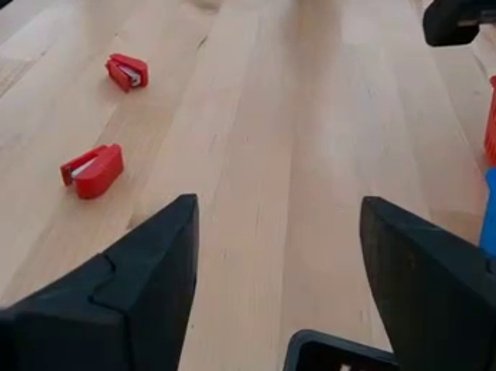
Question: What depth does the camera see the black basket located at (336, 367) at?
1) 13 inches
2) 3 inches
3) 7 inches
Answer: 3) 7 inches

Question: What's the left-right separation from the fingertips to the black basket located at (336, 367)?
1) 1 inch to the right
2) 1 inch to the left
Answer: 1) 1 inch to the right

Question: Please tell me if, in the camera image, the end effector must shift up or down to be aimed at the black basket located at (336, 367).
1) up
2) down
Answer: 2) down

